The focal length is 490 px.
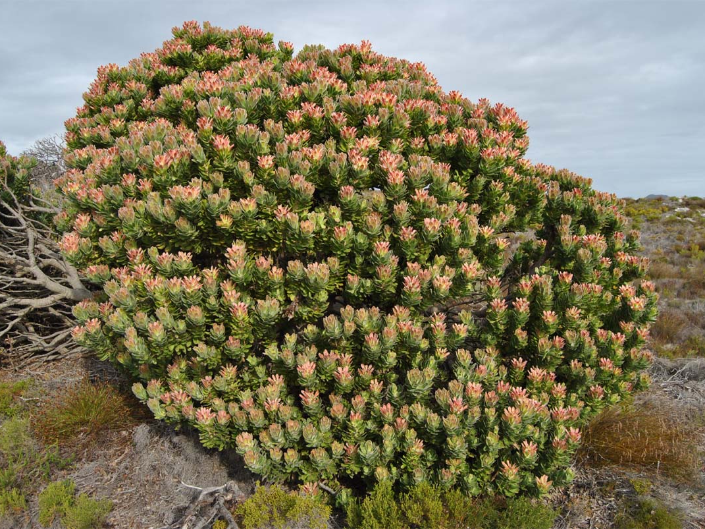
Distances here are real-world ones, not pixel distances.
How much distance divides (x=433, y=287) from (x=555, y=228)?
1.80m

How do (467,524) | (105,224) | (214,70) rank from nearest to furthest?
(467,524)
(105,224)
(214,70)

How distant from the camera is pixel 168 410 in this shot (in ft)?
13.4

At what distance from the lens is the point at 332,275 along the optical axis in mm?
3935

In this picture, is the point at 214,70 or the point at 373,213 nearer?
the point at 373,213

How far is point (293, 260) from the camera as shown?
4.19 meters

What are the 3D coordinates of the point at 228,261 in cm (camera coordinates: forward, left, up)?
(388, 99, 2)

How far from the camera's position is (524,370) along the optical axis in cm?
429

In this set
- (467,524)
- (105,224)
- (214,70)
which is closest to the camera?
(467,524)

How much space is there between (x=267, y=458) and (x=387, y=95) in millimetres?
3345

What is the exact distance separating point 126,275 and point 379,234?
211 centimetres

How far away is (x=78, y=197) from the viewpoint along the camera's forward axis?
4.43 meters

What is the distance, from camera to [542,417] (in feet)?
12.7

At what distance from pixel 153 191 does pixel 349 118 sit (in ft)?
6.19

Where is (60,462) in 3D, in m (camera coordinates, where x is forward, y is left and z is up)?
(4.64, 2.80, -1.90)

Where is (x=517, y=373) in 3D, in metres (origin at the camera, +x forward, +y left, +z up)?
(4.21, -1.41, -0.94)

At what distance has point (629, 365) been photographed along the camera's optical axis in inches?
177

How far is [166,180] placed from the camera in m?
4.09

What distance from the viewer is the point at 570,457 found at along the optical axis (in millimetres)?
4060

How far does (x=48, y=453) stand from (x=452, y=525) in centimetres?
383

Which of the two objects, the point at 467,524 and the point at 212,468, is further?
the point at 212,468

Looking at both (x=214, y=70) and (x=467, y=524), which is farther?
(x=214, y=70)

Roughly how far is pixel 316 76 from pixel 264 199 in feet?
5.40
